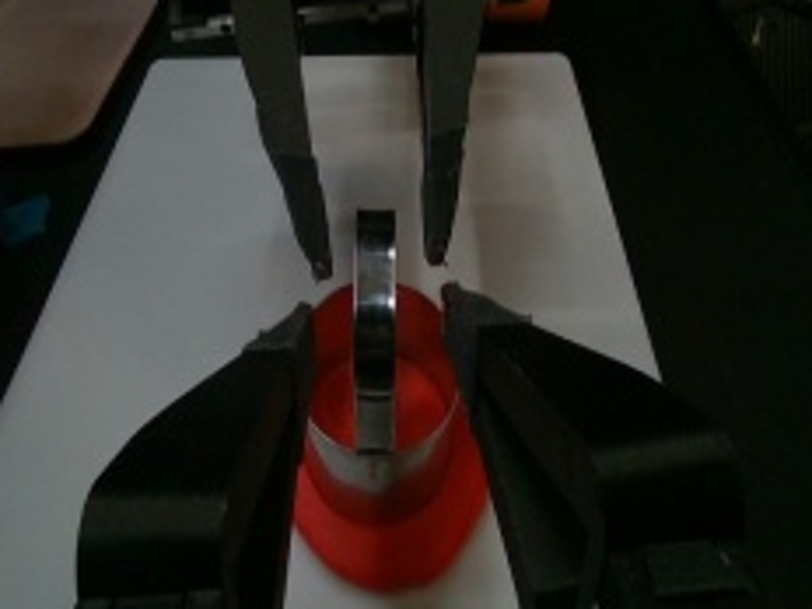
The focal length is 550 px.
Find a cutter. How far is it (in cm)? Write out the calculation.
Location: (376, 383)
Edge pixels: (355, 334), (393, 334)
Span in pixels = 393 − 355 = 38 px
Actual span ≈ 1.0 cm
Distance from the camera = focal length × actual span / span in pixels = 550 × 1.0 / 38 = 14.5 cm
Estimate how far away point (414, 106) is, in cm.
31.5
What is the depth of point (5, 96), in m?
0.34
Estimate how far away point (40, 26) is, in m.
0.39
